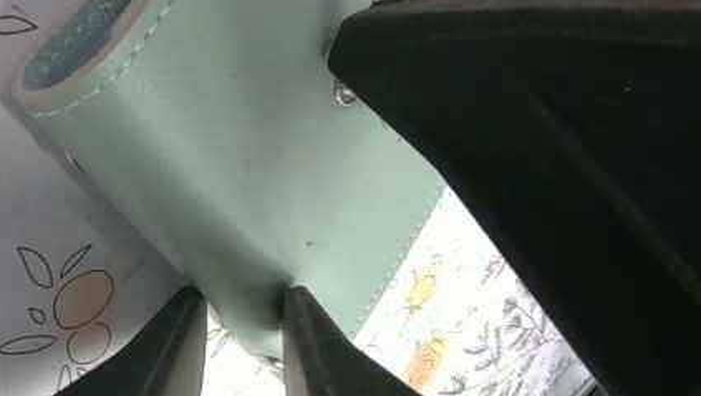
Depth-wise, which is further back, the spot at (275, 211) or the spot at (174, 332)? The spot at (275, 211)
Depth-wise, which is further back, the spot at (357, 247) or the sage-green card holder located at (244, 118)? The spot at (357, 247)
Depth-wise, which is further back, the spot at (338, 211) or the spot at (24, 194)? The spot at (338, 211)
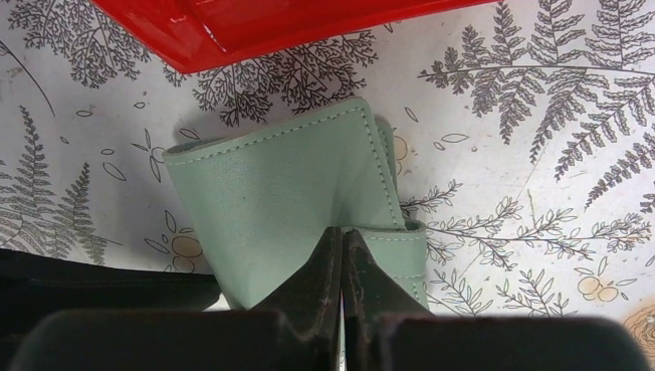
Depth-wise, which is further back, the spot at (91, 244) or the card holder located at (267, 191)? The spot at (91, 244)
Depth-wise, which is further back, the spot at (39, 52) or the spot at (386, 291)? The spot at (39, 52)
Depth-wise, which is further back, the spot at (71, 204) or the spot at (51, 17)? The spot at (71, 204)
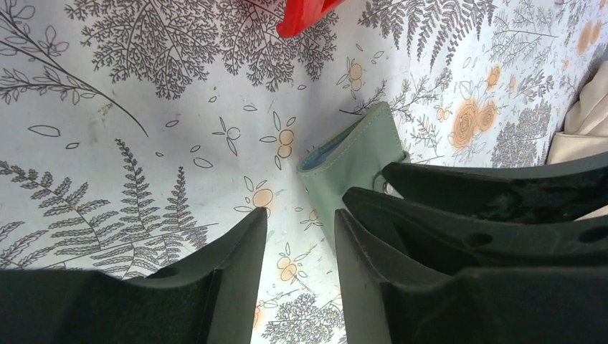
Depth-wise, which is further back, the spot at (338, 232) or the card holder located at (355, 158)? The card holder located at (355, 158)
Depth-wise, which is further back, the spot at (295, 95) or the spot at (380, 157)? The spot at (380, 157)
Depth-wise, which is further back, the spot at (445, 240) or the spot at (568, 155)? The spot at (568, 155)
